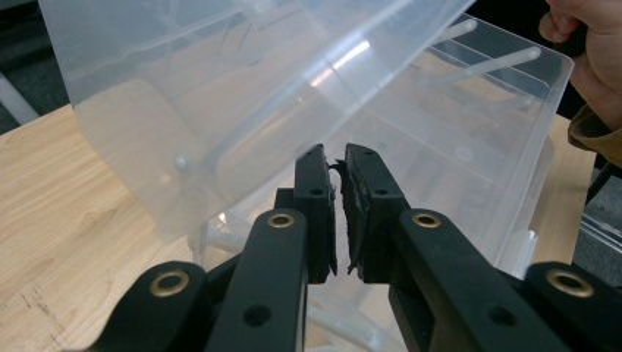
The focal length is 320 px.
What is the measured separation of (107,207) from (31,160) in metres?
0.115

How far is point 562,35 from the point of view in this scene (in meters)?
0.268

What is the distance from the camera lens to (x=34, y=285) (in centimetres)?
27.8

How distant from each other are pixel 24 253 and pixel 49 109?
49.47 inches

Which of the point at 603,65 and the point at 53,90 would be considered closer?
the point at 603,65

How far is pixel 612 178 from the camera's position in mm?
1304

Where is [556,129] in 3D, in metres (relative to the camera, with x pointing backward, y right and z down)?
(-0.485, 0.381, -0.070)

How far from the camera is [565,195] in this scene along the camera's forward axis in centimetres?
40.6

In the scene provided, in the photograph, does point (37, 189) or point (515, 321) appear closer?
point (515, 321)

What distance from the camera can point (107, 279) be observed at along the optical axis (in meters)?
0.288

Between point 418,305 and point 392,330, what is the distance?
0.788ft

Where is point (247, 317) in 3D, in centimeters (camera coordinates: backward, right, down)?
(-5.2, -1.0, 2.3)

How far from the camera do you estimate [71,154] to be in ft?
1.195

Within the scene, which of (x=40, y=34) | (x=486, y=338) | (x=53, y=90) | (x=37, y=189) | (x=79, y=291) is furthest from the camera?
(x=40, y=34)

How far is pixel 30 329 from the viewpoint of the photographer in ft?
0.849

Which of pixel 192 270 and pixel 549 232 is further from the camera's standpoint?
pixel 549 232

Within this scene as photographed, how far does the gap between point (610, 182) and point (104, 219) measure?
1.736 metres

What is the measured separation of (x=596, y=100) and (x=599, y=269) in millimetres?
1135

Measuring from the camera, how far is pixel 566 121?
0.501 metres

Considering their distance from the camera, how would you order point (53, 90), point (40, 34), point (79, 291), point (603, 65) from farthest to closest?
point (40, 34) > point (53, 90) > point (79, 291) > point (603, 65)

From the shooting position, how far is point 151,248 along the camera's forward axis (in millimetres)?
309

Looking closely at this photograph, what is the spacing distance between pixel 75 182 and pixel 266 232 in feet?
1.203

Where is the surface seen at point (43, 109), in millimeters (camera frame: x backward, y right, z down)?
(-1236, -1045, -259)
